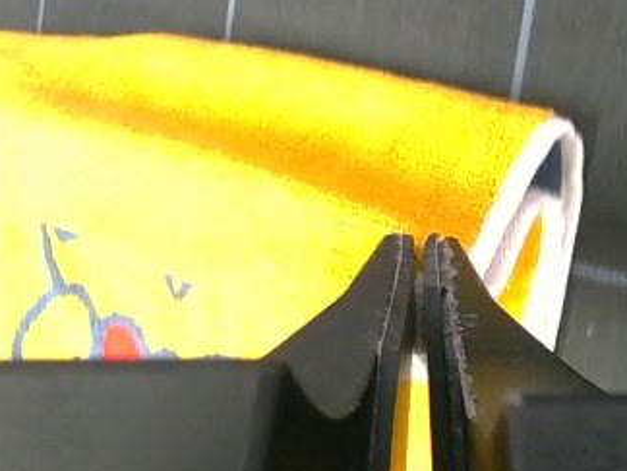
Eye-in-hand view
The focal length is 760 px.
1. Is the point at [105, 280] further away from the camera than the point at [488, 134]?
Yes
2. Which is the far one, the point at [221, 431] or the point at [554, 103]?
point at [554, 103]
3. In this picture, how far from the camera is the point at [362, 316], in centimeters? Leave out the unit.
10.2
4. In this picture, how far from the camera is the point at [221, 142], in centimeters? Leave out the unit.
19.3
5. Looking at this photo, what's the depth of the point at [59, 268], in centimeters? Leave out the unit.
30.8
